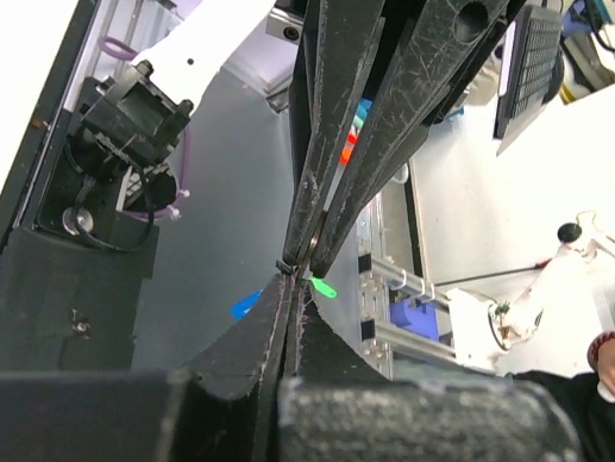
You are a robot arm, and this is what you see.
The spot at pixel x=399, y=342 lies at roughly 78.5 cm from the camera.
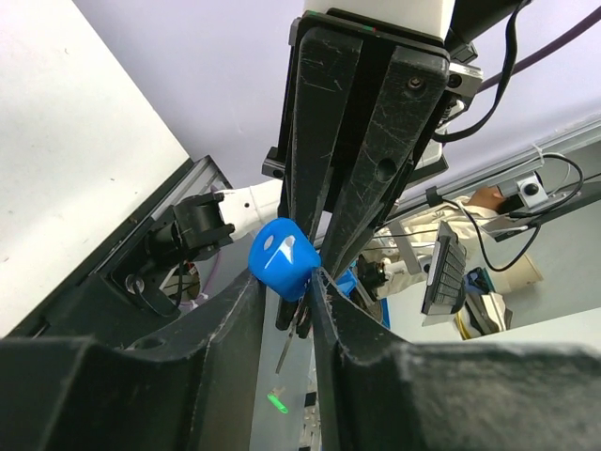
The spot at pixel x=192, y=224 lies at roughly 49.7 cm from the camera.
